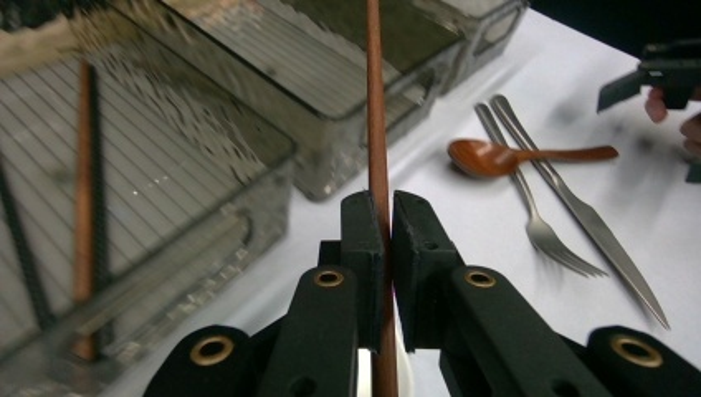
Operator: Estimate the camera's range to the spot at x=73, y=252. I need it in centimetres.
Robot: Roughly 19.8cm from the viewpoint.
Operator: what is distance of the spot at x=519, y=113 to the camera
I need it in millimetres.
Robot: Estimated at 349mm.
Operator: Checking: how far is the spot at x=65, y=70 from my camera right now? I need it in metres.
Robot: That's 0.277m.
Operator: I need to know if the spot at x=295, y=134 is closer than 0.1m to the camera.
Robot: No.
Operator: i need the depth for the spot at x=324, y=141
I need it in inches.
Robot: It's 7.8in away.
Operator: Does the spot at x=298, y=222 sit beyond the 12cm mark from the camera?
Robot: Yes.
